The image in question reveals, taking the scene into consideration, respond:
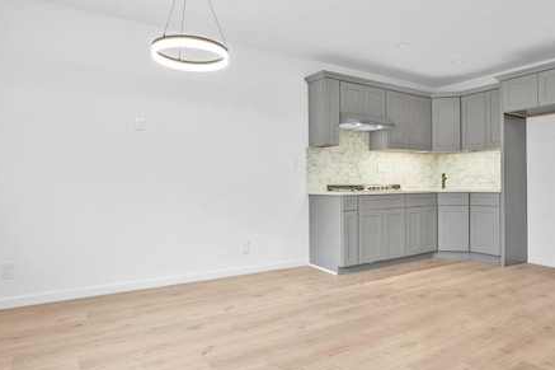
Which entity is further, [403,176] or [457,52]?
[403,176]

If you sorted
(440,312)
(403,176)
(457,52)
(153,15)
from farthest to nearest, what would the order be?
(403,176) → (457,52) → (153,15) → (440,312)

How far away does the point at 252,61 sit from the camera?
4.36 metres

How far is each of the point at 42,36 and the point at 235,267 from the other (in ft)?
9.78

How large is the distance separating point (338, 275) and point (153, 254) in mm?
2072

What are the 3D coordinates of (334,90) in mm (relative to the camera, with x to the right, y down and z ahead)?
(740, -1197, 4499)

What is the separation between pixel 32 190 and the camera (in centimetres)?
333

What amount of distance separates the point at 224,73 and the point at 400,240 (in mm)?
3067

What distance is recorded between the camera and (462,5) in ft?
10.5

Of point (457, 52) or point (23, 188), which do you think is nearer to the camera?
point (23, 188)

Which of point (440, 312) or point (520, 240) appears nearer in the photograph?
point (440, 312)

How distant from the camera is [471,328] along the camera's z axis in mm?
2563

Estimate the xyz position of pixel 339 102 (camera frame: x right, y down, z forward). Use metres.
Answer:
(0.81, -1.06, 4.53)

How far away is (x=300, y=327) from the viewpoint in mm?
2717

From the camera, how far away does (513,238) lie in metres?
4.54

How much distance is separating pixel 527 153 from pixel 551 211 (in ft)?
2.74

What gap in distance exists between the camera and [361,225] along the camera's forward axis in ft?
14.1

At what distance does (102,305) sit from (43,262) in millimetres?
668

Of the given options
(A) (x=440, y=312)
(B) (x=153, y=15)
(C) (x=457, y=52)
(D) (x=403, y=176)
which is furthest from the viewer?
(D) (x=403, y=176)

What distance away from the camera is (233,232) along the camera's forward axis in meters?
4.23

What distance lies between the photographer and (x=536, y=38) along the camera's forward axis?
12.7ft

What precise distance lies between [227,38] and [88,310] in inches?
121

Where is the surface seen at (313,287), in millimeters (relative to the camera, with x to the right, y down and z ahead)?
(379, 1065, 3704)
